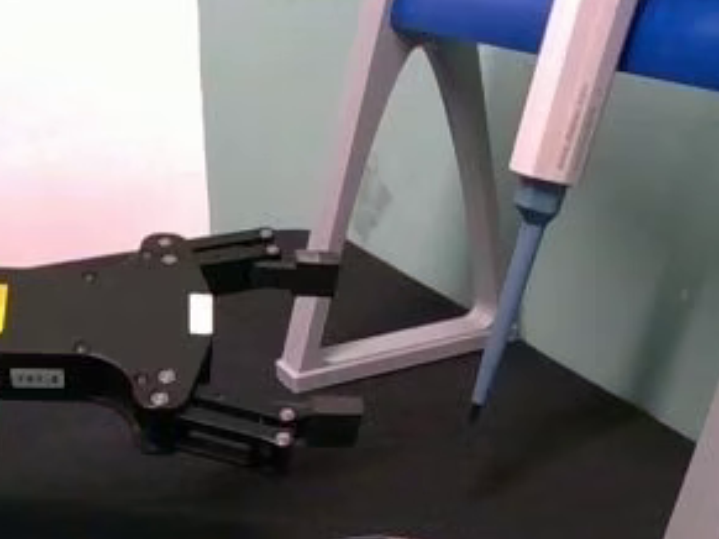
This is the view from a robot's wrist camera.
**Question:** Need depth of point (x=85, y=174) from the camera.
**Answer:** It's roughly 1.029 metres from the lens.

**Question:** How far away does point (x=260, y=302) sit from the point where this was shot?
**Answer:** Point (x=260, y=302) sits about 0.698 metres away.

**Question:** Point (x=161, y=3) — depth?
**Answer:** I'd estimate 1.007 metres.

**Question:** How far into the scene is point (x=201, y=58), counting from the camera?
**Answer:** I'd estimate 1.036 metres.

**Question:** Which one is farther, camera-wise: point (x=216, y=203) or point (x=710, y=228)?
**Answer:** Point (x=216, y=203) is farther.

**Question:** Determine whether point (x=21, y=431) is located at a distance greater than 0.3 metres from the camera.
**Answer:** yes

